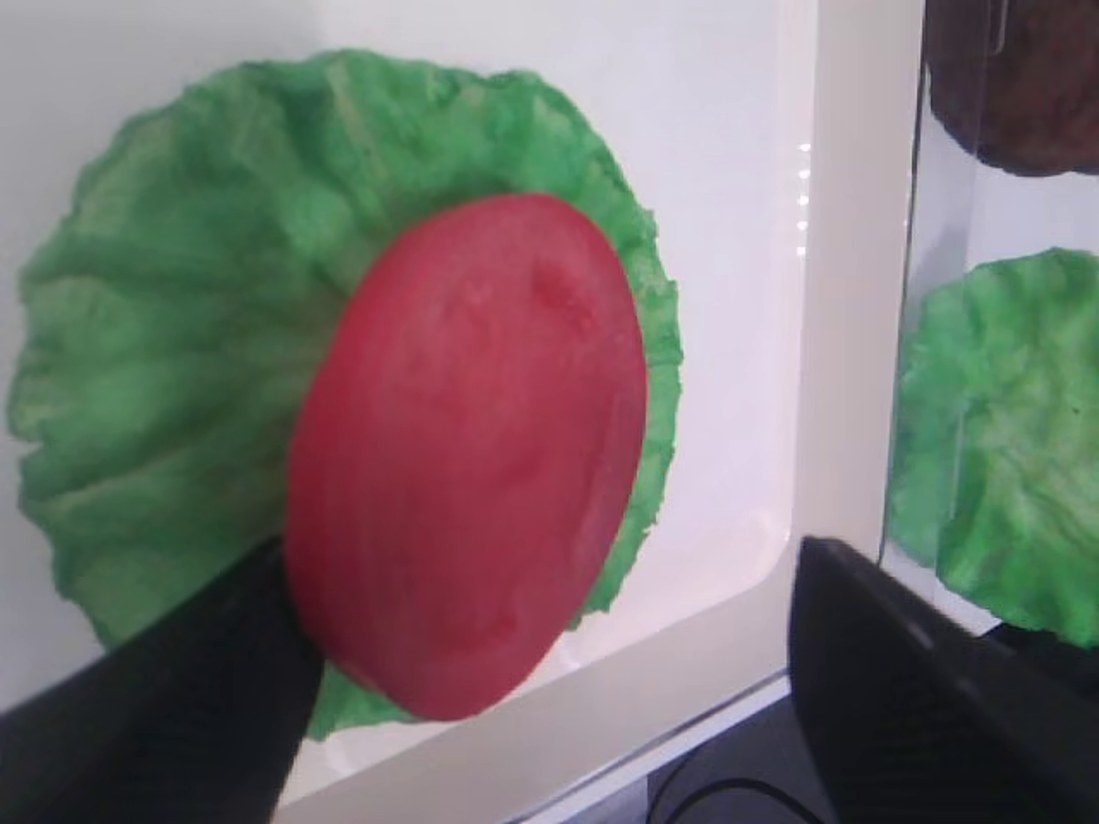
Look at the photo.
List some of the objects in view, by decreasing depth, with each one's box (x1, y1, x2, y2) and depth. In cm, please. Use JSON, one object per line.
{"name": "green lettuce leaf", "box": [890, 249, 1099, 645], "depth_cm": 26.4}
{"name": "white tray", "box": [0, 0, 922, 822], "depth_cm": 21.1}
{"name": "brown burger patty", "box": [926, 0, 1099, 175], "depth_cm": 20.6}
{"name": "green lettuce leaf", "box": [9, 52, 682, 647], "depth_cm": 12.3}
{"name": "red tomato slice", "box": [285, 194, 647, 719], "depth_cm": 11.5}

